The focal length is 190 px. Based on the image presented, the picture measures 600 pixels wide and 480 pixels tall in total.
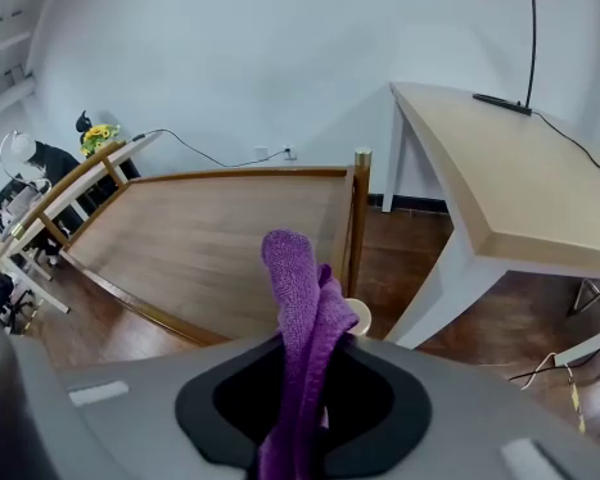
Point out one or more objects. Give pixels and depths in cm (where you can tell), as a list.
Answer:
- long worktop (532, 185)
- shelf (212, 241): 23.8 cm
- cloth (294, 288)

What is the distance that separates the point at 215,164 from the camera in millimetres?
1337

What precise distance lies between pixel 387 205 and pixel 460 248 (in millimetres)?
1019

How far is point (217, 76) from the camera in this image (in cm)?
85.3

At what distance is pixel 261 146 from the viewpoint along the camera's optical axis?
112.5 cm

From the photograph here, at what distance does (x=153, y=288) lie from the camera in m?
0.201

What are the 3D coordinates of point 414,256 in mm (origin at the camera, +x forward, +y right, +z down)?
(885, 578, 83)

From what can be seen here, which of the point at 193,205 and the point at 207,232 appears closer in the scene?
the point at 207,232

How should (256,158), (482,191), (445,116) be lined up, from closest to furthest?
1. (482,191)
2. (445,116)
3. (256,158)

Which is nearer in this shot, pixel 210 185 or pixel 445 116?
pixel 445 116

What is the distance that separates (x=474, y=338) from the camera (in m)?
0.566

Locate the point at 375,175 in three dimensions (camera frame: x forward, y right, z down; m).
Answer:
(1.017, 0.426, -0.370)

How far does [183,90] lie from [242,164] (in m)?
0.637

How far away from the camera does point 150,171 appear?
162.8 centimetres

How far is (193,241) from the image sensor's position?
0.801 feet

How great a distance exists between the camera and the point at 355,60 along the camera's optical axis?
641 millimetres

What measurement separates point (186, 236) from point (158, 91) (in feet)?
4.898

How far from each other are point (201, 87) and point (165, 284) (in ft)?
4.195
